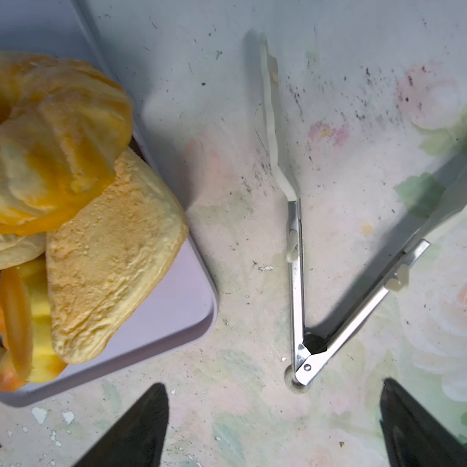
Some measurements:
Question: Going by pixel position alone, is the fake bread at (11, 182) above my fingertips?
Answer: Yes.

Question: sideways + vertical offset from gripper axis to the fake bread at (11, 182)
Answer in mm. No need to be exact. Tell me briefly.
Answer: Approximately 111 millimeters to the left and 59 millimeters up.

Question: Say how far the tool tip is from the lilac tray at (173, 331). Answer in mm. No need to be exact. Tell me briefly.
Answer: About 165 millimeters from the lilac tray at (173, 331).

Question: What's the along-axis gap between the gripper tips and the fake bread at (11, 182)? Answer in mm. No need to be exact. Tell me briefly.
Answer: 53 millimeters from the fingertips.

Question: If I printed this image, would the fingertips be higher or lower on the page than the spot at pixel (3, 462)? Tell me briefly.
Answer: In the image, the fingertips appear higher than the spot at pixel (3, 462).

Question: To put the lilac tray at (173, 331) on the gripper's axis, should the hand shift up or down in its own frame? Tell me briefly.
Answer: You'd move down.

